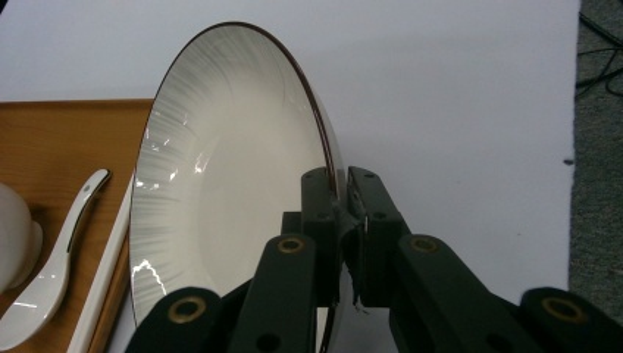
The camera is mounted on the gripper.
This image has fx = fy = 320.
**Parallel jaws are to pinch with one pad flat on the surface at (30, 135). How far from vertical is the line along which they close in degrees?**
1 deg

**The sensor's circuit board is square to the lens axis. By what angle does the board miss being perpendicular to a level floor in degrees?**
59 deg

